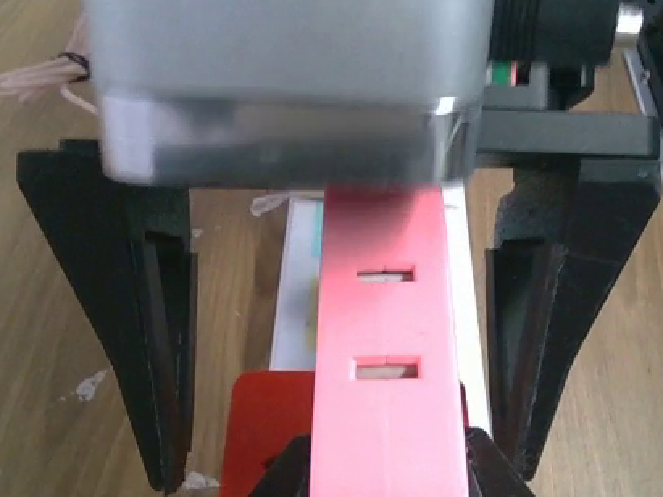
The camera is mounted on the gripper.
How much distance separates the camera from point (x=95, y=373)?
(A) 0.362 meters (B) 0.257 meters
Answer: B
camera distance: point (x=81, y=212) less than point (x=533, y=433)?
(A) No (B) Yes
Answer: B
Which sits in front relative to the camera, point (x=155, y=459) or point (x=318, y=99)?
(A) point (x=318, y=99) (B) point (x=155, y=459)
Answer: A
which one is more distant point (x=8, y=421) or point (x=512, y=102)
(A) point (x=512, y=102) (B) point (x=8, y=421)
Answer: B
